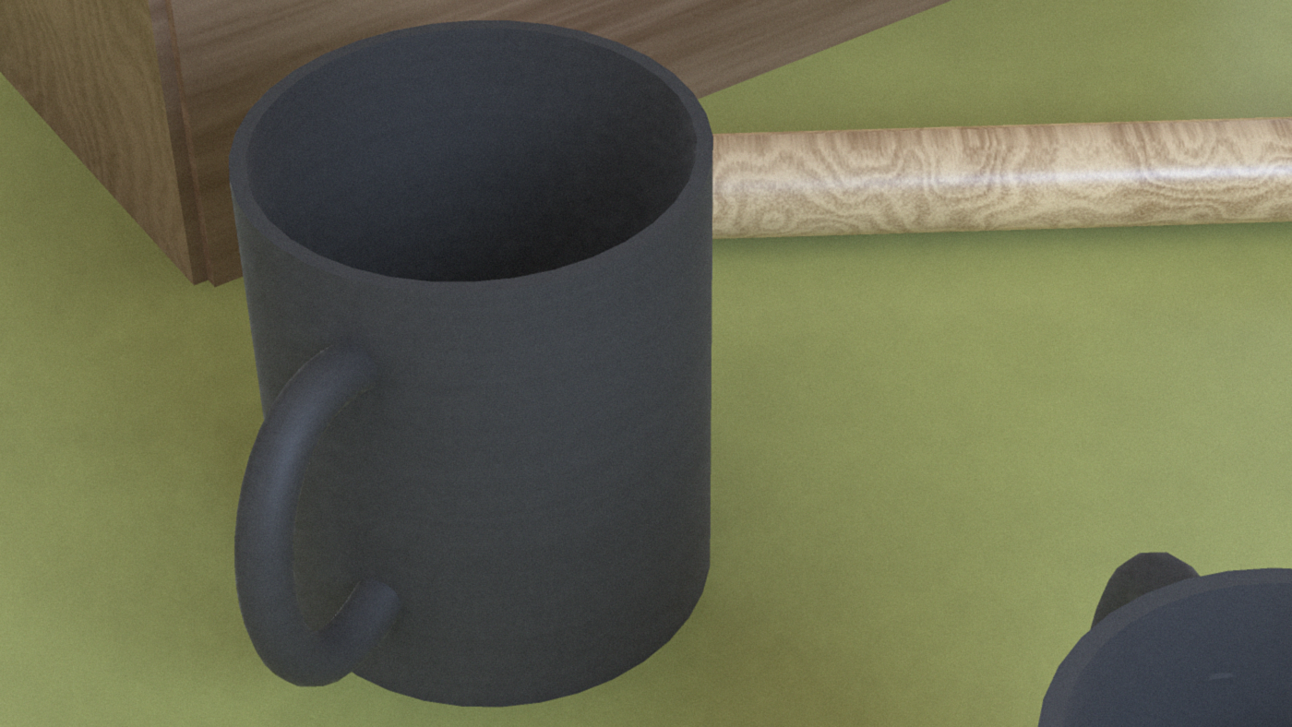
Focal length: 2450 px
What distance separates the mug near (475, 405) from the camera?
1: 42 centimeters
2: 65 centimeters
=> 1
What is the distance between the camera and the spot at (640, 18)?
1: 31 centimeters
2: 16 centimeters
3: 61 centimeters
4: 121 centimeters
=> 3
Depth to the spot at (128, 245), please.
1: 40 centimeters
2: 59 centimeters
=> 2
